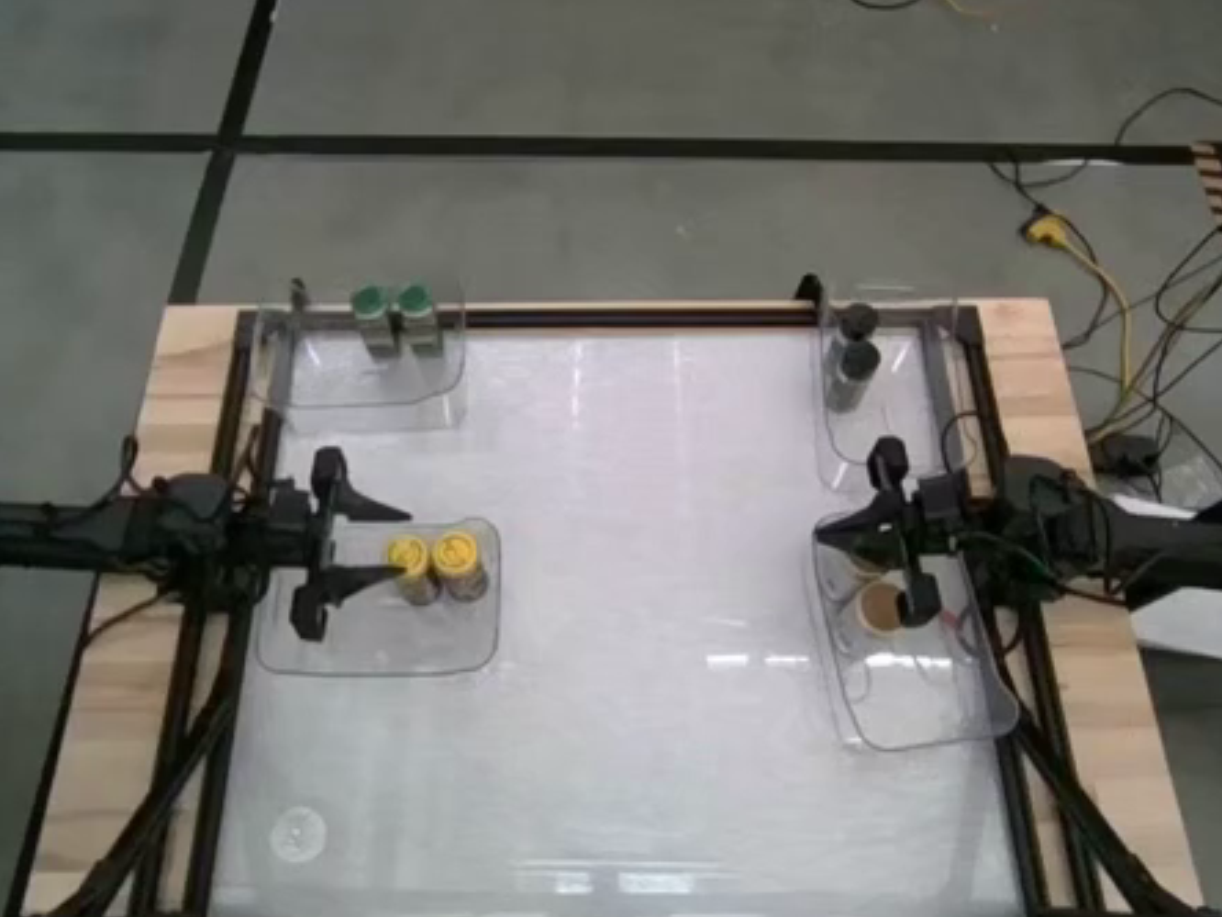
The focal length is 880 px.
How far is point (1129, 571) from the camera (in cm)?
89.2
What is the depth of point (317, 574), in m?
0.842
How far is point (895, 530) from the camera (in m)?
0.881
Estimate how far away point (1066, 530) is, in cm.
82.6
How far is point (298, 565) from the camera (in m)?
0.862
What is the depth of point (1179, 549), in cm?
83.0
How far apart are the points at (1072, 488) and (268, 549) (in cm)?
74.4
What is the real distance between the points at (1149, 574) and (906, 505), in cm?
26.2
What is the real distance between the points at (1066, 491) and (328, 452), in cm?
70.0
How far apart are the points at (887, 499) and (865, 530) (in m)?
0.040
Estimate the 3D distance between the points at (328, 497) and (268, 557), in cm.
8.5
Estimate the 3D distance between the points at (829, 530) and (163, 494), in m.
0.634
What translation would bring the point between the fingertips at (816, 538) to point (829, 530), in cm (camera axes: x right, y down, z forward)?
1.2, -0.9, -0.5
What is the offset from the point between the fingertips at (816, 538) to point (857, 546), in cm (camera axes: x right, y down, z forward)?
3.6, 0.6, -1.8
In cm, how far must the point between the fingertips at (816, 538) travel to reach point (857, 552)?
4.4
